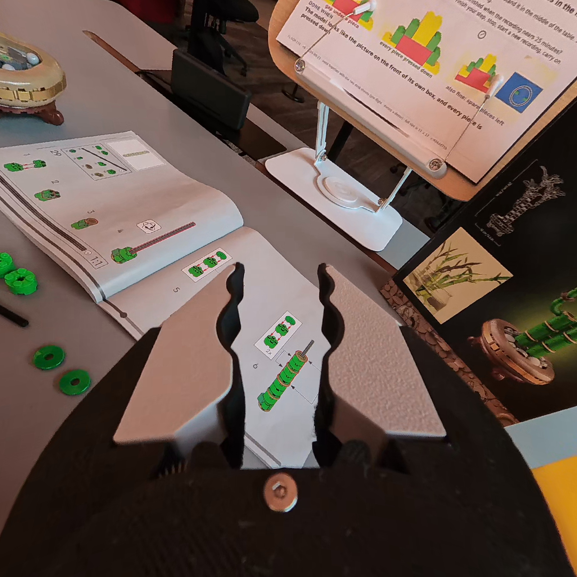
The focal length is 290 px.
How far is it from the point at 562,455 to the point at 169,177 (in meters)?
0.543

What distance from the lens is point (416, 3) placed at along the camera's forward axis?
29.6 centimetres

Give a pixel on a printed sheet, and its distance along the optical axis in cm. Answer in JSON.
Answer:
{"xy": [426, 38], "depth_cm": 29.9}

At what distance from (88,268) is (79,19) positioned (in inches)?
22.49

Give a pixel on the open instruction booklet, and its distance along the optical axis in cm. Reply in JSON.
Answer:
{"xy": [127, 206], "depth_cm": 28.2}

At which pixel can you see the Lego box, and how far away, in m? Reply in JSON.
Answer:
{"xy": [538, 281], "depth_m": 0.250}

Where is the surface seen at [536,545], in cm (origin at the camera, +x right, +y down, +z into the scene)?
(4.0, 4.2, 4.7)

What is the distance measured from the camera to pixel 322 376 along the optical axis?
0.078m

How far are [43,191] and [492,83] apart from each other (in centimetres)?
43.5

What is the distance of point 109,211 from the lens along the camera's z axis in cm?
27.2

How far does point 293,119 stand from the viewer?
258.7 centimetres

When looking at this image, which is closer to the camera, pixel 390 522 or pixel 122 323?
pixel 390 522

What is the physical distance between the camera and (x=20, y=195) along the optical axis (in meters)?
0.250

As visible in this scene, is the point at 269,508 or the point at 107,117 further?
the point at 107,117

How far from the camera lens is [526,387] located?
0.905ft

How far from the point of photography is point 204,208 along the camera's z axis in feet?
1.011

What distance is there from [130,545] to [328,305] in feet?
0.262

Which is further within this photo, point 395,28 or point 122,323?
point 395,28

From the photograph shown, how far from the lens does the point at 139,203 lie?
0.290 m

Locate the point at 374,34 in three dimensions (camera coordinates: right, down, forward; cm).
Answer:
(9.2, -27.2, 31.4)
